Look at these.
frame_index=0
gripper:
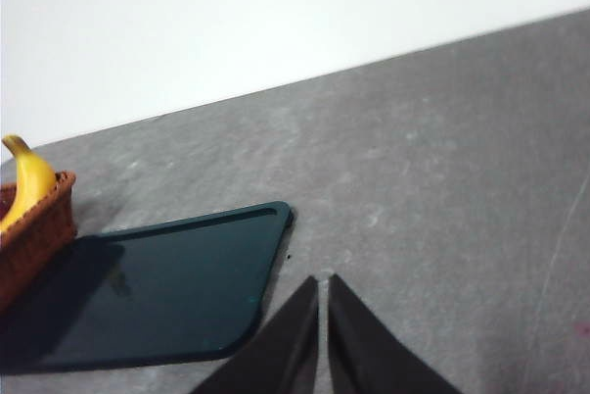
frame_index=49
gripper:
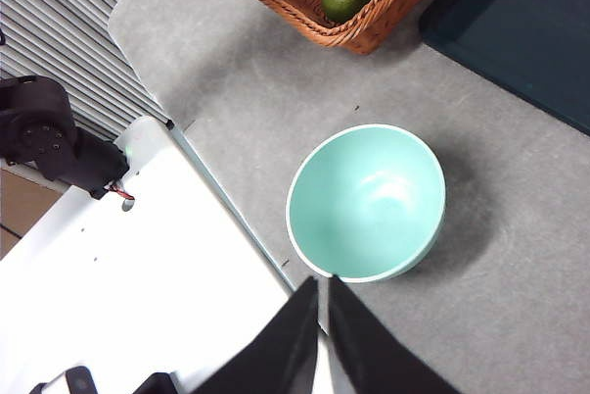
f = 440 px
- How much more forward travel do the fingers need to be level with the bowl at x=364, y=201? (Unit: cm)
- ~23.6 centimetres
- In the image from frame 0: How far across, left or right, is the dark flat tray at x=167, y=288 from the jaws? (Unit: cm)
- Left: 12.5 centimetres
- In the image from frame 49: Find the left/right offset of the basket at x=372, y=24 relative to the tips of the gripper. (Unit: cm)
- Right: 4.3 centimetres
